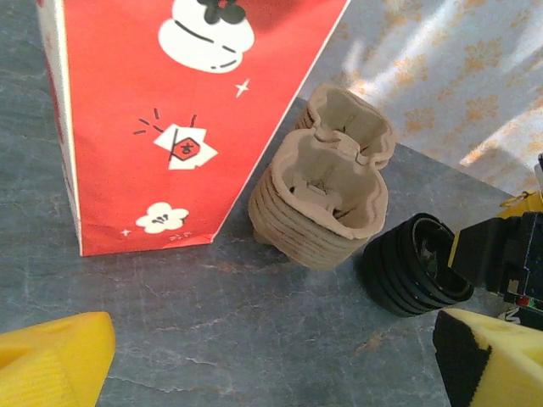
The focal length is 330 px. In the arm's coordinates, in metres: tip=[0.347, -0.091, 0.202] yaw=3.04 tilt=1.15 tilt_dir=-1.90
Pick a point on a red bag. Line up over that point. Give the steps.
Red bag: pixel (174, 92)
Spot straight below the gripper: (155, 401)
Error right in the picture ≈ -0.043 m (measured parallel to the ground, though from here the point appears right of the landing spot)
Error up in the picture ≈ 0.111 m
Picture right, in the arm's axes = (cos(yaw), sin(yaw)) = (cos(3.04), sin(3.04)) = (-0.995, 0.101)
Picture up, in the arm's axes = (-sin(yaw), cos(yaw)) = (-0.101, -0.995)
Move = error right · picture right + error up · picture up = -0.043 · (-0.995, 0.101) + 0.111 · (-0.101, -0.995) = (0.032, -0.115) m
Goal = tip + move = (0.347, -0.091) + (0.032, -0.115) = (0.379, -0.206) m
Distance to move = √(0.032² + (-0.115)²) = 0.119 m
Lined up already (within 0.02 m)? 0.119 ≥ 0.02, so no
